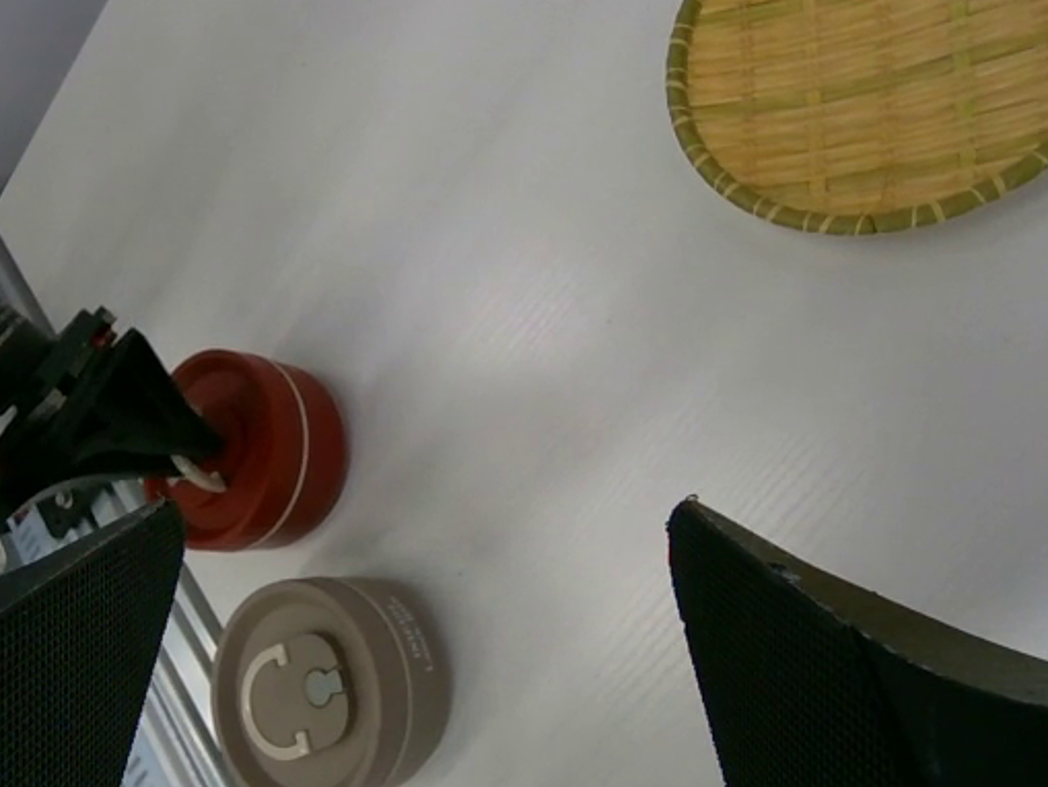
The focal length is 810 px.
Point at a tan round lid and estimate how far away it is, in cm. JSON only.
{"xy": [328, 685], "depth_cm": 38.5}
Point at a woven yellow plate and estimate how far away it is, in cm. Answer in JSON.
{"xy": [886, 62], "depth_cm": 33.5}
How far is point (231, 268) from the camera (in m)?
0.558
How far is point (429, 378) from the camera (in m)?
0.453
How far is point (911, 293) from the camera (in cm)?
32.6
